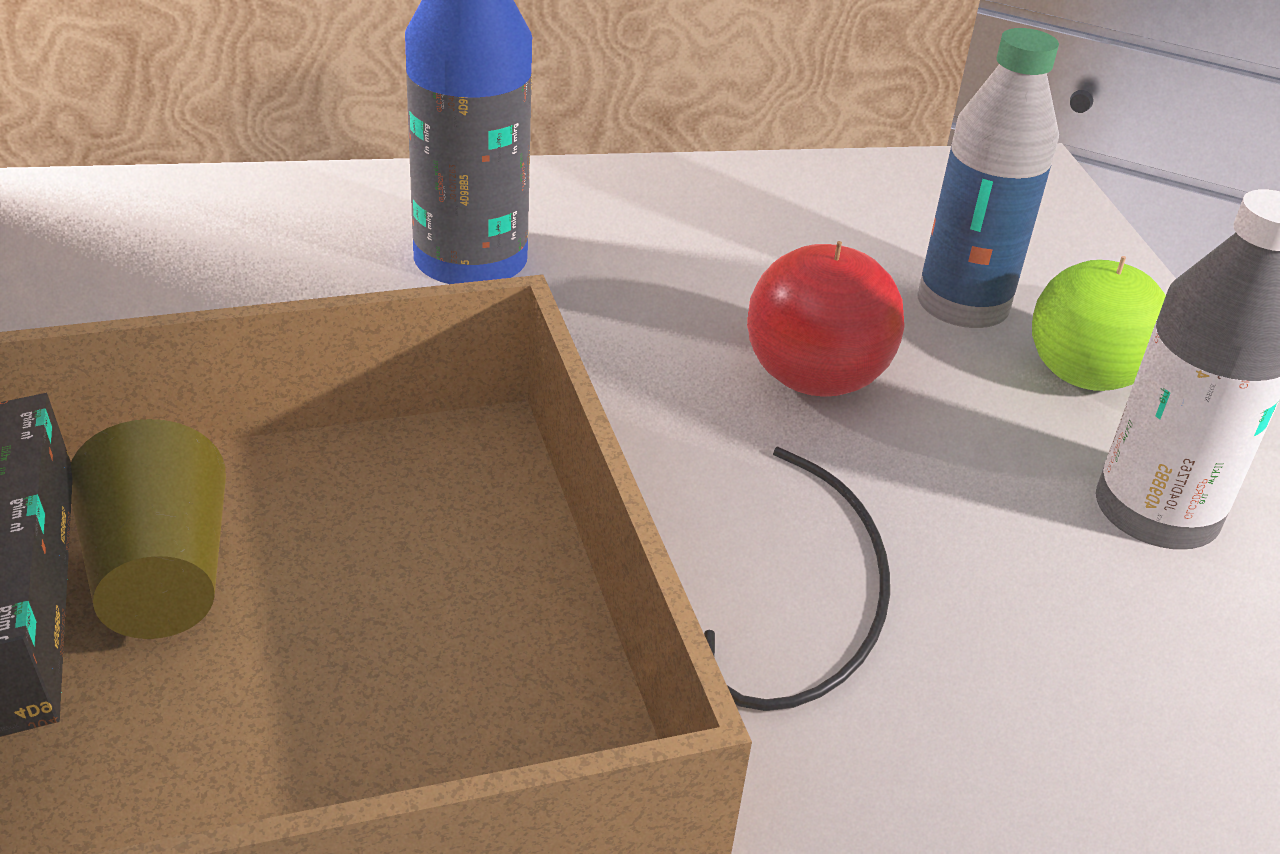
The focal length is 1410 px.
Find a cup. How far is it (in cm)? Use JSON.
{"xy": [149, 525], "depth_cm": 56.8}
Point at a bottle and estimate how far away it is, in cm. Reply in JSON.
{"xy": [1201, 390], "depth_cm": 63.5}
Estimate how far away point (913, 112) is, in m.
1.231
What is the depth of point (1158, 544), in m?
0.690
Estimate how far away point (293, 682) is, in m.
0.585
